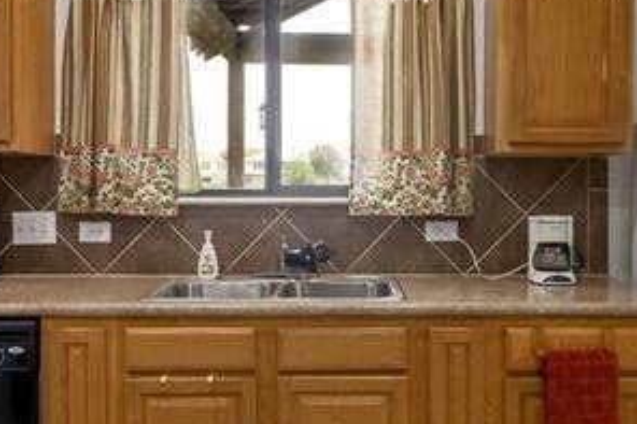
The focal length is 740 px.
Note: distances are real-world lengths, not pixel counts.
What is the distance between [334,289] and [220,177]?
70cm

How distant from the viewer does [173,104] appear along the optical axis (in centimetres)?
299

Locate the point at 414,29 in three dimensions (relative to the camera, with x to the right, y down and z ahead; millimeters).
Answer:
(388, -738, 2944)

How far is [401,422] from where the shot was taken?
2371 mm

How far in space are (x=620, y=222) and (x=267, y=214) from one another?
1.45 meters

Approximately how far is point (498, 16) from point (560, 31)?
229mm

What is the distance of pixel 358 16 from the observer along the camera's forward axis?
2.96m

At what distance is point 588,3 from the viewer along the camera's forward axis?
102 inches

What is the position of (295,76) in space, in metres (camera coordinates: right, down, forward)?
(-0.09, -0.57, 3.10)

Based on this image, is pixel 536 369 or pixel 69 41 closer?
pixel 536 369

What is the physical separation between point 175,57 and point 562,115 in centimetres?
153

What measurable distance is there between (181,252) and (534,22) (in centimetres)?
164

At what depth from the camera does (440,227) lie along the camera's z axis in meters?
3.02

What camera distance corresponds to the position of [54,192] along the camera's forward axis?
10.1 feet

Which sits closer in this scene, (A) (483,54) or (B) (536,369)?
(B) (536,369)

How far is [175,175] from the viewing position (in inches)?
118

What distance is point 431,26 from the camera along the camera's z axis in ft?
9.64

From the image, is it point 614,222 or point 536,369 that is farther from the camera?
point 614,222

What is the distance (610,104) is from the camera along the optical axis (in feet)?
8.58

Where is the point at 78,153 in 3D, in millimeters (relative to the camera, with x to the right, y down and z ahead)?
(-950, -234, 2976)

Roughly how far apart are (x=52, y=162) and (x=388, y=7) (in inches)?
59.6
